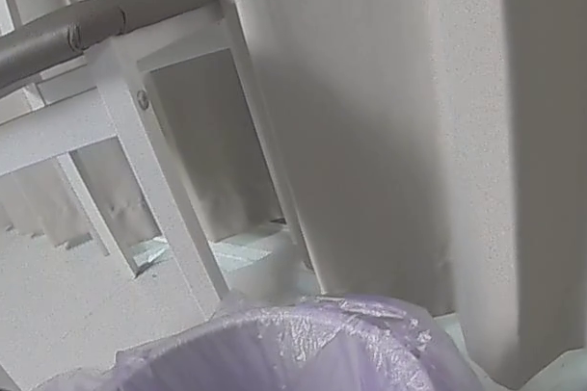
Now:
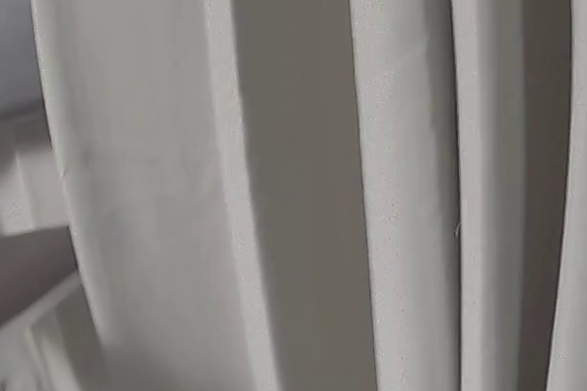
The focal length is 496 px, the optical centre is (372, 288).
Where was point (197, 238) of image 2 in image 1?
out of view
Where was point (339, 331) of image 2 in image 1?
out of view
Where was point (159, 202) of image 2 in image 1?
out of view
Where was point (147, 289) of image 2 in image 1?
out of view
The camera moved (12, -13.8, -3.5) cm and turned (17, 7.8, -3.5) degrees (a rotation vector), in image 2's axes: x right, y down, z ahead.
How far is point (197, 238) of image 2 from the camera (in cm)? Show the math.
Match in image 1: out of view, so can't triangulate
Depth ≈ 44.7 cm
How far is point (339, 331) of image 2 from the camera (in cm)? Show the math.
Match in image 1: out of view, so can't triangulate
Depth ≈ 38.0 cm
